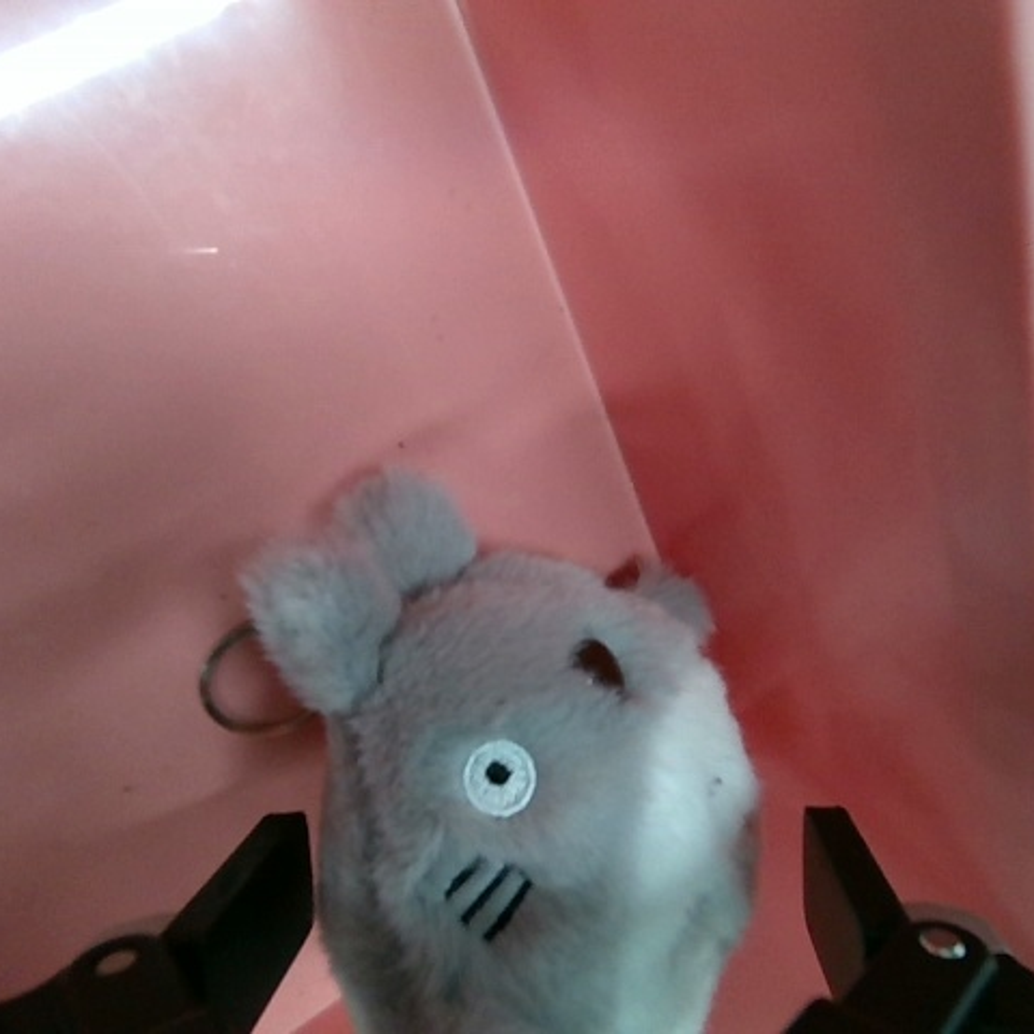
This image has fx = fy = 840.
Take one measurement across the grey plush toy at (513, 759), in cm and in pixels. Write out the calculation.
True size ≈ 6.0 cm
Opposite edges: (326, 801), (729, 711)
Apparent size = √((729 - 326)² + (801 - 711)²) = 413 px
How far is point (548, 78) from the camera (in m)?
0.123
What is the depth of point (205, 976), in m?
0.111
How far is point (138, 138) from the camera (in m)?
0.121
